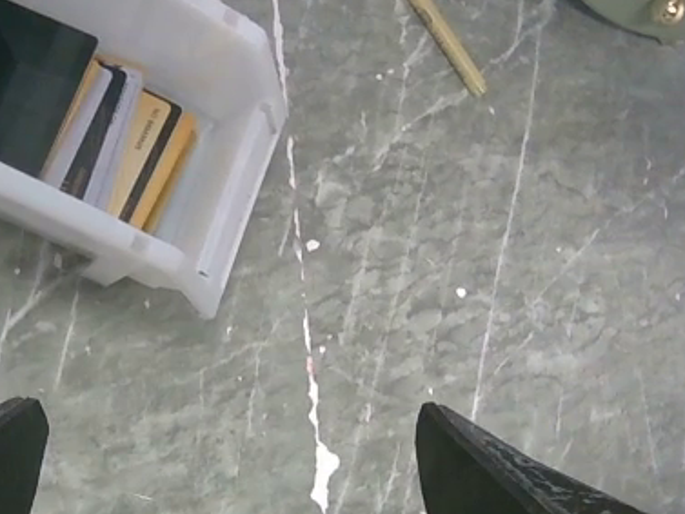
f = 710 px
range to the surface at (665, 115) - 24.4 inches
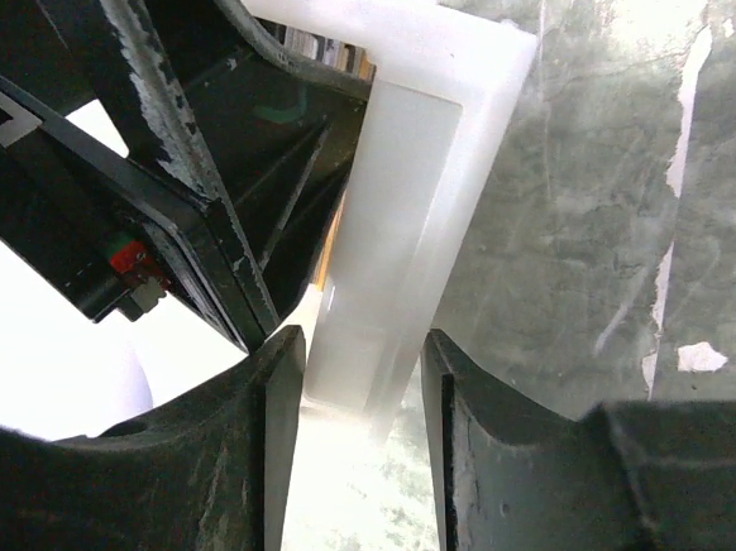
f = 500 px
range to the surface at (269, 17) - 3.9 inches
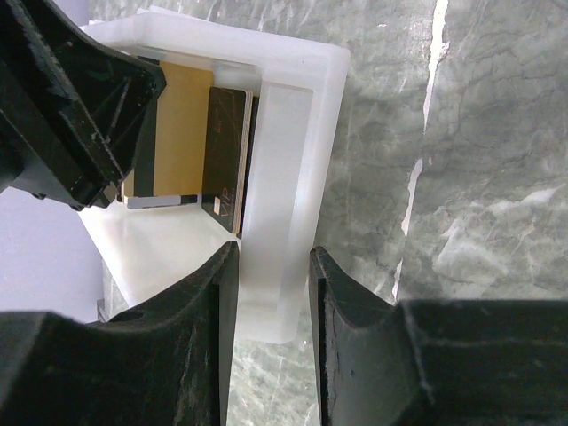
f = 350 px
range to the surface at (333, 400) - 3.4 inches
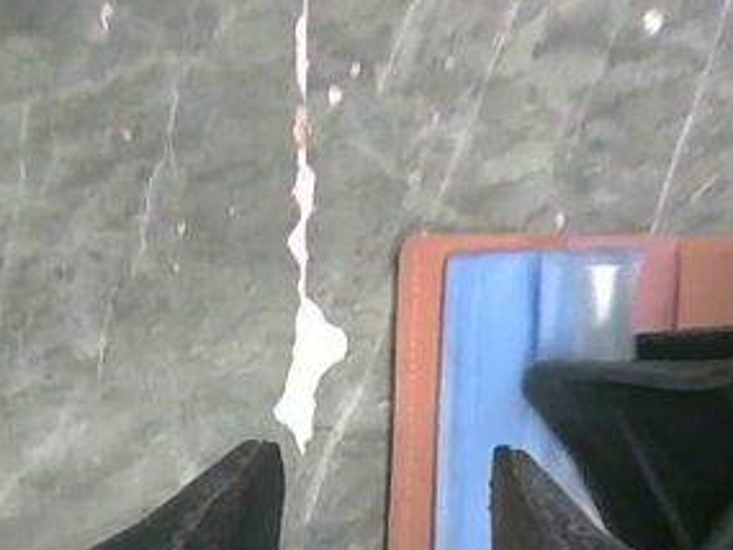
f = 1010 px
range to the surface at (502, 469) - 5.4 inches
